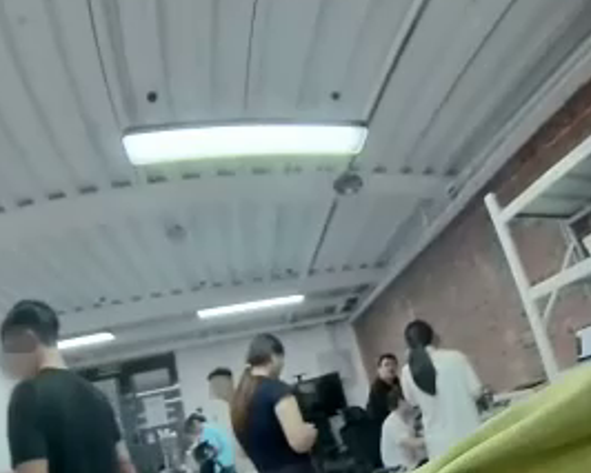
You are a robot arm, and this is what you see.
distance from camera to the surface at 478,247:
2.55 m.
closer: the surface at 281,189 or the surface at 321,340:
The surface at 281,189.
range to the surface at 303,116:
2.19 m.
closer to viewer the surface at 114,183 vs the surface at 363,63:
The surface at 363,63.
